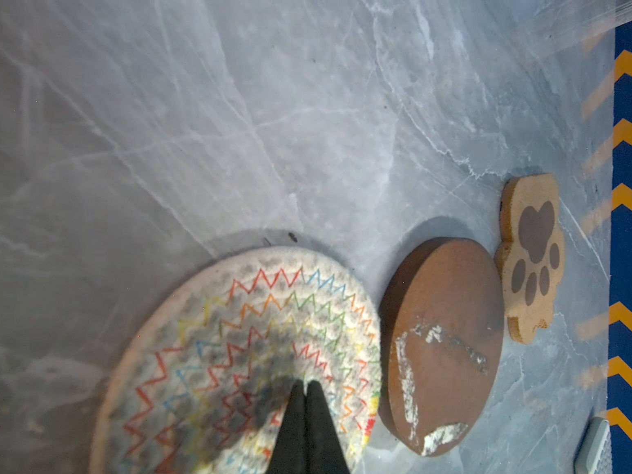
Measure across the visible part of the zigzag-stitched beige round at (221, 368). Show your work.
Physical span ~ 9.8 cm
Opposite edges: (116, 368), (379, 368)
Apparent span = 379 - 116 = 263 px
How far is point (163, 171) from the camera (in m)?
0.08
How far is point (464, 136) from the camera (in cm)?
16.4
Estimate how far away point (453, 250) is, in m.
0.14
